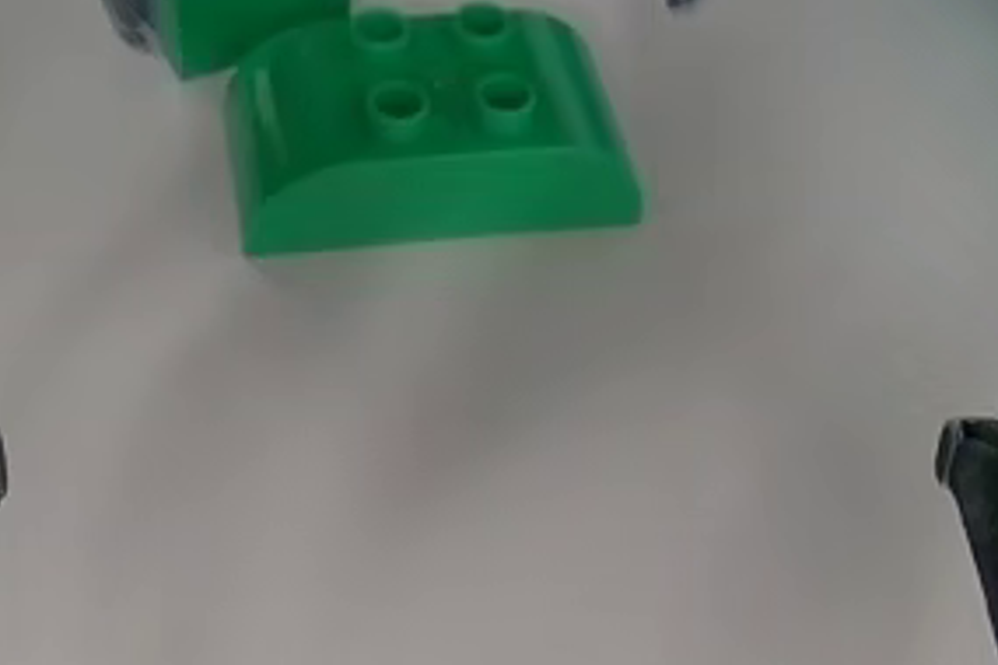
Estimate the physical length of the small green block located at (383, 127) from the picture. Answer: 5.7 centimetres
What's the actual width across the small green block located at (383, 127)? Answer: 3.5 centimetres
